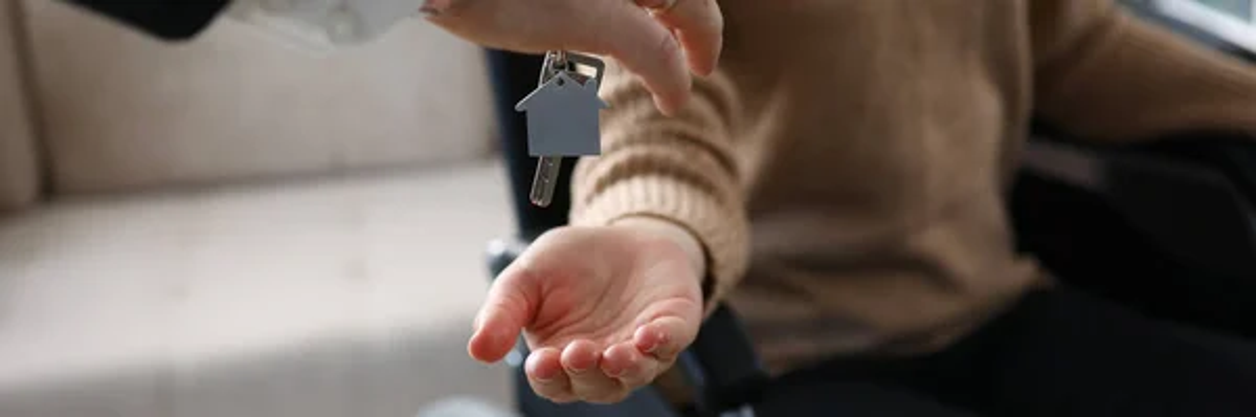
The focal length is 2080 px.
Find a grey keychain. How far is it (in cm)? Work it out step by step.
Position in the image: (562, 118)
Edges: (541, 206), (576, 55)
Apparent size = sqrt((576 - 541)**2 + (206 - 55)**2) = 155 px
Actual size ~ 6.4 cm
Distance from the camera = focal length * actual size / apparent size = 2080 * 6.4 / 155 = 85.9 cm
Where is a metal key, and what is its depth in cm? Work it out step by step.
Position in the image: (555, 160)
Edges: (539, 206), (570, 55)
Apparent size = sqrt((570 - 539)**2 + (206 - 55)**2) = 154 px
Actual size ~ 6.8 cm
Distance from the camera = focal length * actual size / apparent size = 2080 * 6.8 / 154 = 91.8 cm
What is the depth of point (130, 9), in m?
0.751
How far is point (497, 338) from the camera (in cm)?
96.7
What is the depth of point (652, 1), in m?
0.883
